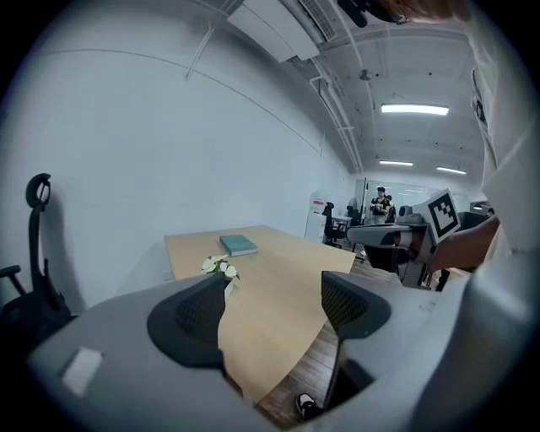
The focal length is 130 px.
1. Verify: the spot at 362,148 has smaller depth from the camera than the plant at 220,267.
No.
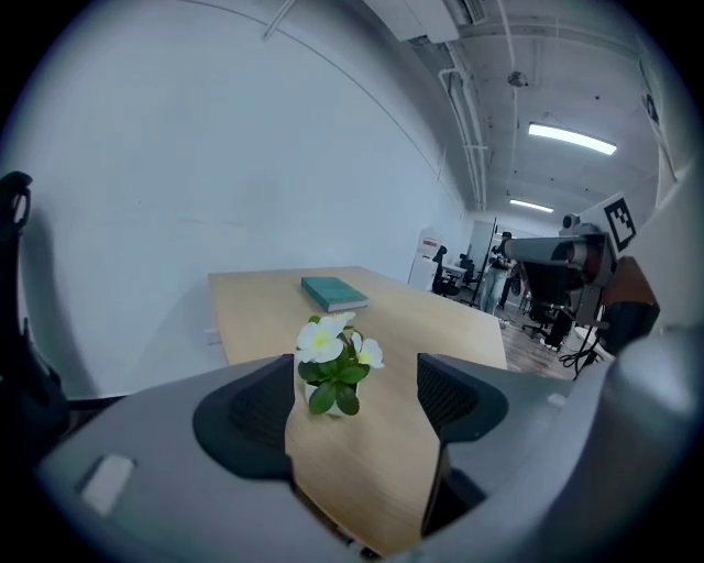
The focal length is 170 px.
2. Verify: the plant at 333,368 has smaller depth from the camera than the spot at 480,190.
Yes.
